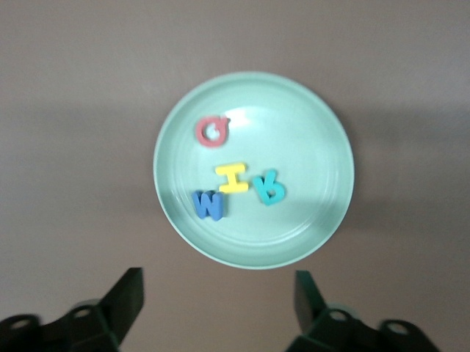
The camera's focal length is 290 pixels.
Could you work out the distance between the red letter near column 213, row 132 and the blue letter near column 209, row 204?
A) 0.8 inches
B) 5.8 inches
C) 3.1 inches
D) 1.6 inches
C

For a 0.56 inches opening, is the teal letter near column 269, row 188 narrow enough?
A) No
B) Yes
A

Can you estimate how far the teal letter near column 269, row 188 is from the yellow letter near column 233, row 178?
A) 1.5 inches
B) 2.8 inches
C) 9.6 inches
D) 5.2 inches
A

